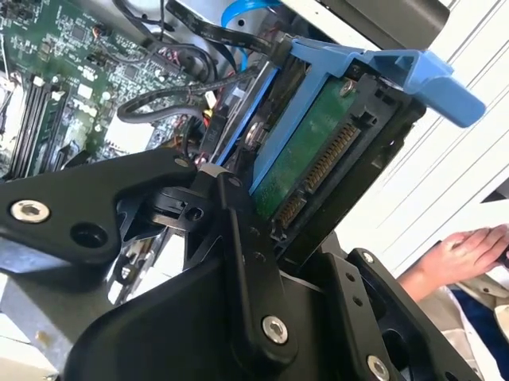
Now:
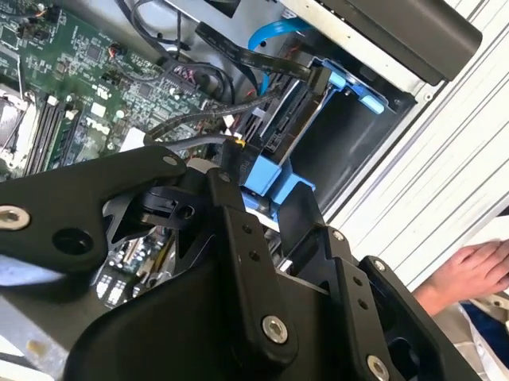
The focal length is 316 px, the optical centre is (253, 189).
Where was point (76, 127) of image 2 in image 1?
[64, 108]
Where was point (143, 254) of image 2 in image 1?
hidden
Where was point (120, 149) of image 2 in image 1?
[107, 131]
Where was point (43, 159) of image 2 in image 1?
[31, 140]
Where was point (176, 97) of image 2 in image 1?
[162, 78]
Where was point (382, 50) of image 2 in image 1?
[349, 26]
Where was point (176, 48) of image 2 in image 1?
[160, 29]
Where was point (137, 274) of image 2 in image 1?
[127, 255]
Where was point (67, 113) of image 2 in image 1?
[54, 94]
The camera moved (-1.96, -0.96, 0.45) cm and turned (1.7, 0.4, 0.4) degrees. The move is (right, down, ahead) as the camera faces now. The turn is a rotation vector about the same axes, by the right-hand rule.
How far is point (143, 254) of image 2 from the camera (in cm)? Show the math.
In image 1: hidden, so can't triangulate
Depth ≈ 41.5 cm
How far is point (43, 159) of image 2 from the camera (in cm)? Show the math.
In image 1: (31, 140)
Lens distortion: small
Corrected for the turn = (31, 140) rotated by (-1.7, -0.4, -0.4) degrees = (28, 151)
Disparity in x = 28 - 43 = -15 px
Pixels from centre = 28 - 253 = -225 px
Depth = (focal length * move right - pixels from centre * move ahead) / disparity = (316 * (-1.96) - (-225) * 0.45) / (-15) = (-619.36 - (-101.25)) / (-15) = -518.11 / (-15) = 34.5 cm
